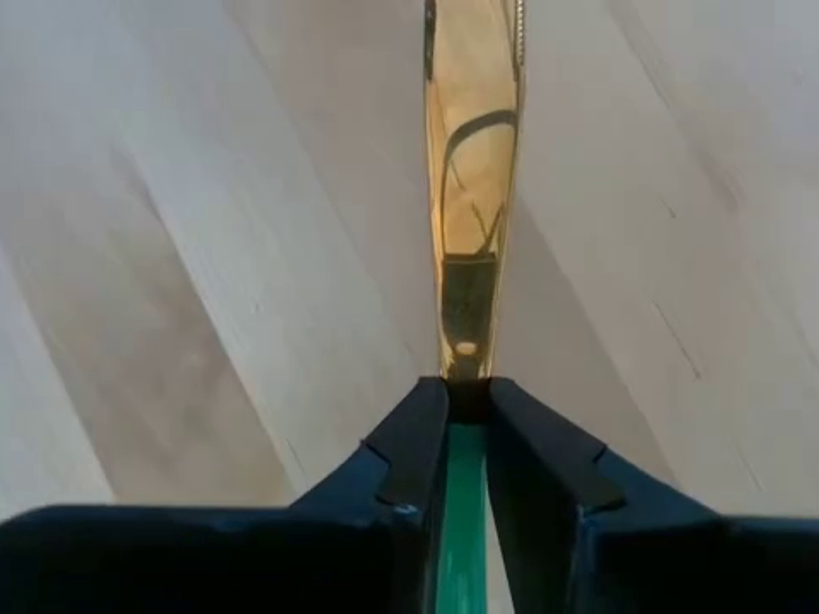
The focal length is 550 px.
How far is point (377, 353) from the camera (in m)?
0.148
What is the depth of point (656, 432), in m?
0.141
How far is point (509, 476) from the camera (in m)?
0.085
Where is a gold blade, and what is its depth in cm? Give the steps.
Pixel: (473, 26)
Edges: (430, 190), (512, 190)
Size in pixels = 512 − 430 = 82 px
Actual size ≈ 1.5 cm
Depth = focal length × actual size / size in pixels = 550 × 1.5 / 82 = 10.1 cm
